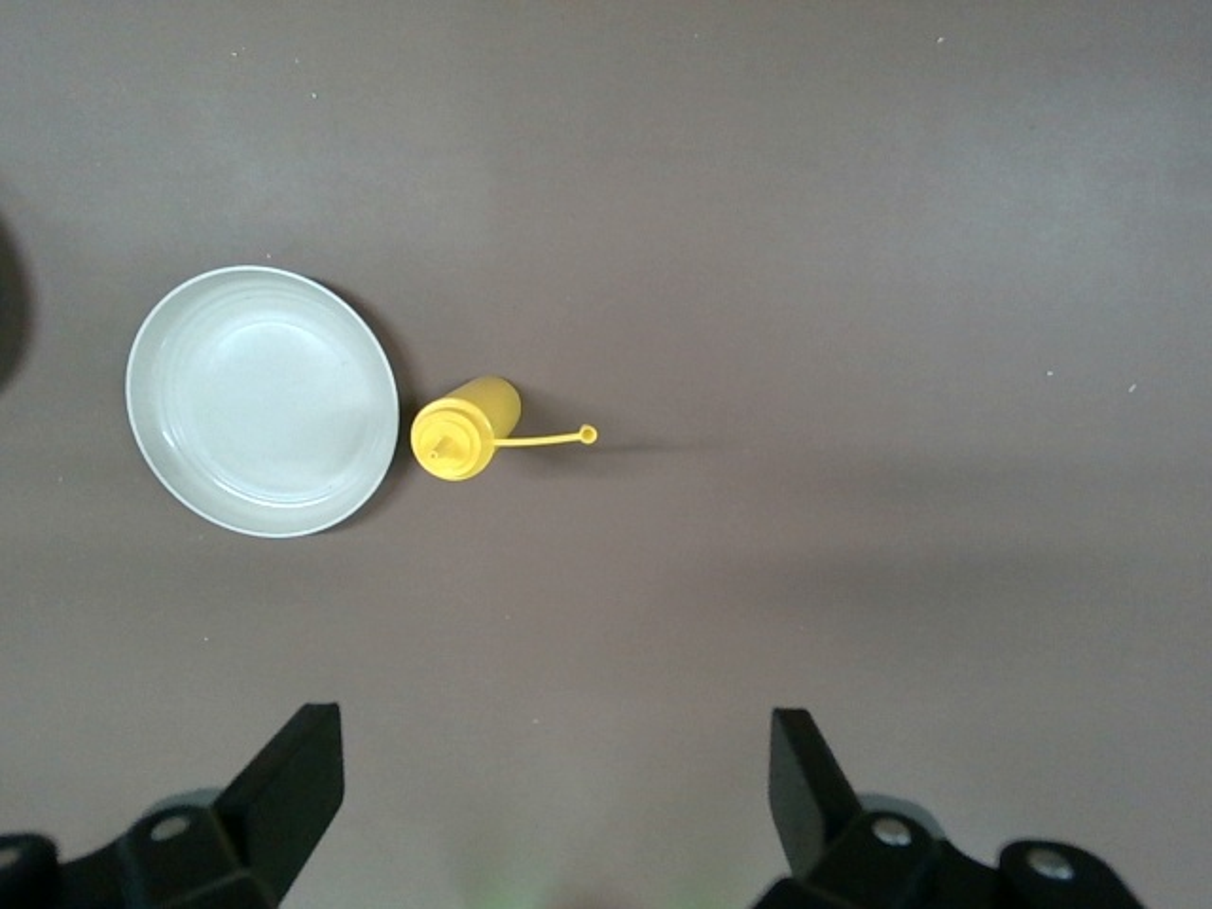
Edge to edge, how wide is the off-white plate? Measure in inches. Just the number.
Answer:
7.7
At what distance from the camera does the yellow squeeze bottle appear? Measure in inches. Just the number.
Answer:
15.9
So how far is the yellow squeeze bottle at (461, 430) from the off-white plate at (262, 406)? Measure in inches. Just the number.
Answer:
9.0
